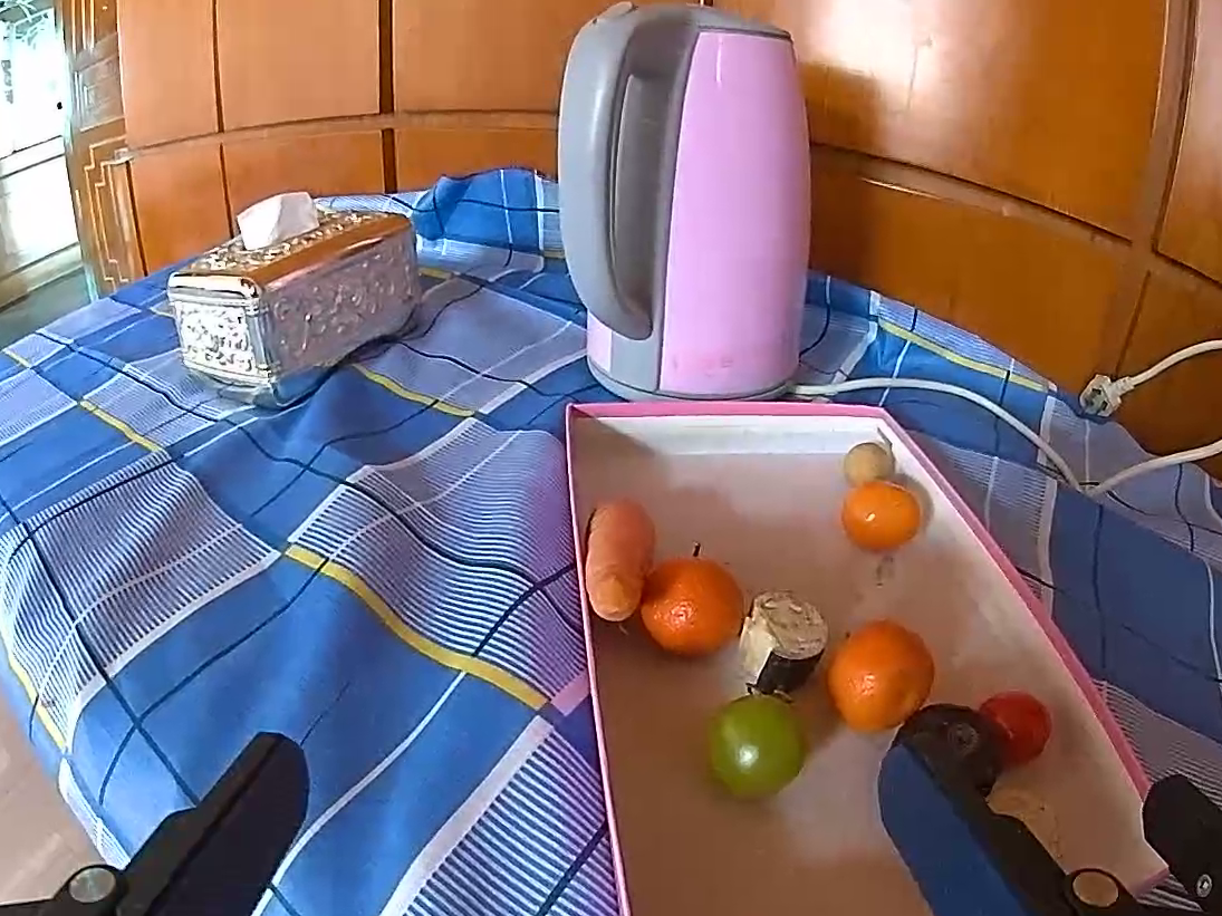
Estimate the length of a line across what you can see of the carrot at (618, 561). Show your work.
Physical size ~ 2.6 cm
Edges: (583, 558), (653, 565)
Apparent size = sqrt((653 - 583)**2 + (565 - 558)**2) = 70 px
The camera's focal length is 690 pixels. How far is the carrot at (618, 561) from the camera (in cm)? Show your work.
Depth = focal length * physical size / apparent size = 690 * 2.6 / 70 = 25.6 cm
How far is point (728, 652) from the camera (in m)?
0.257
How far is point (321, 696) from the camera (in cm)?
23.3
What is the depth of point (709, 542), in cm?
31.0
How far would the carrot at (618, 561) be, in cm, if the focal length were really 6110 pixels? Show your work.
Depth = focal length * physical size / apparent size = 6110 * 2.6 / 70 = 226.9 cm
